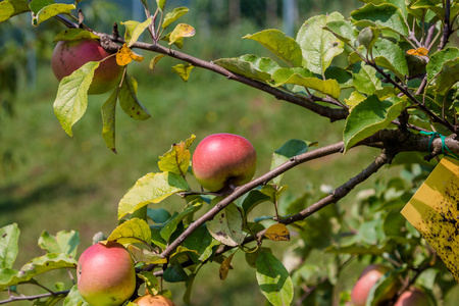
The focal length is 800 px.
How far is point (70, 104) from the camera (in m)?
0.804
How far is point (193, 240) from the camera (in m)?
0.840
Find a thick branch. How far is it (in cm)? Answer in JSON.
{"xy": [250, 187], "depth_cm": 79.0}
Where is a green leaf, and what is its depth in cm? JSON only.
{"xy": [73, 96], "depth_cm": 80.6}
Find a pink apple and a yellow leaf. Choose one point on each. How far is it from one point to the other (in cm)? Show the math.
Pink apple: at (82, 56), depth ~ 85.1 cm
Yellow leaf: at (126, 56), depth ~ 81.8 cm
Offset across the image ~ 5.2 cm
Depth offset = 85.1 - 81.8 = 3.3 cm
Straight-line distance = sqrt(offset across the image**2 + depth offset**2) = sqrt(5.2**2 + 3.3**2) = 6.2 cm
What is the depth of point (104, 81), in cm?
88.1
